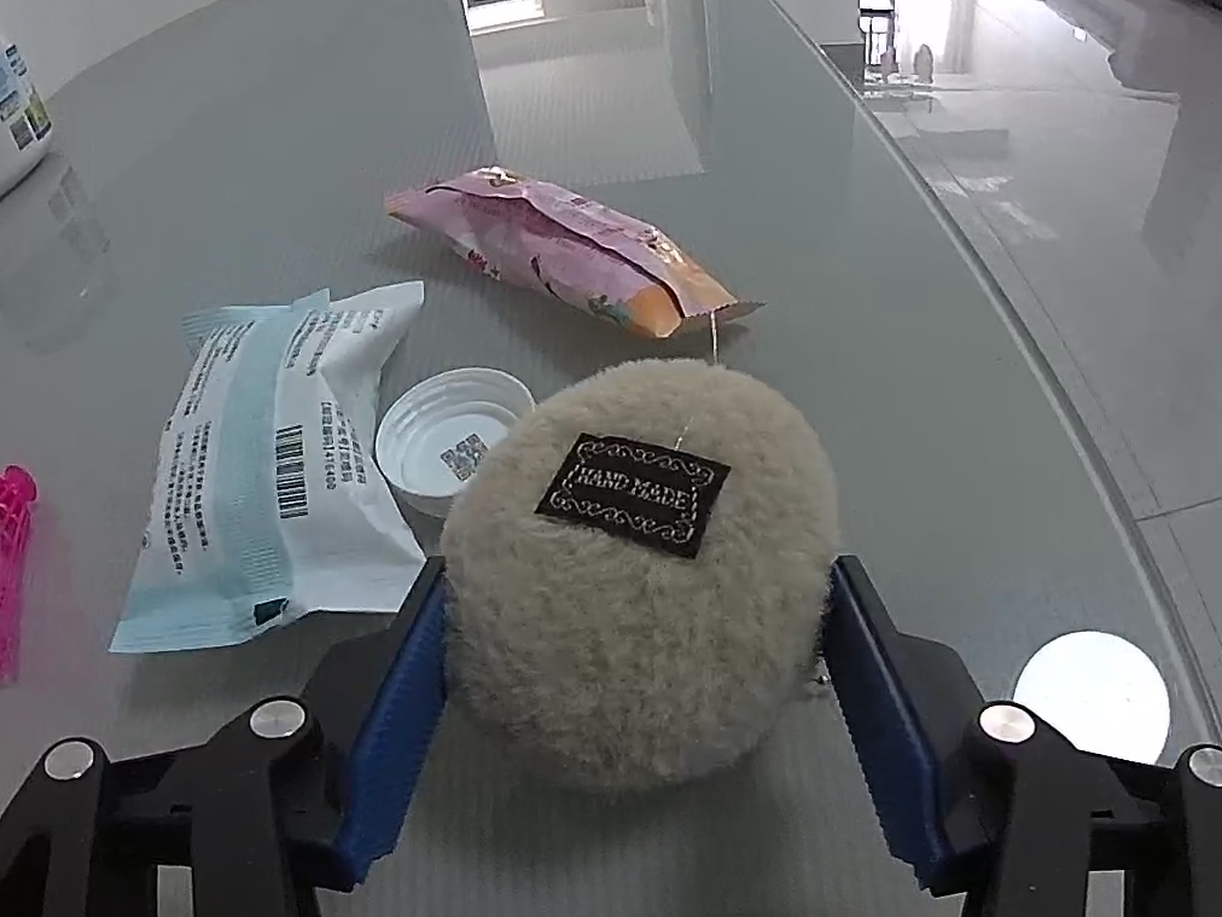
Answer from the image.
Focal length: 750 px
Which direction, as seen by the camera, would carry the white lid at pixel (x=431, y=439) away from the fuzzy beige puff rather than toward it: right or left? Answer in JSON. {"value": "left"}
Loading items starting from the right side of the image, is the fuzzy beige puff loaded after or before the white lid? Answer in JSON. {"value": "before"}
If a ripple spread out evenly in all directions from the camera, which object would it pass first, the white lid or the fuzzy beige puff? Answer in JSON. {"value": "the fuzzy beige puff"}
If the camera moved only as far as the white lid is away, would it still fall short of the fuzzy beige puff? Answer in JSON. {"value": "no"}
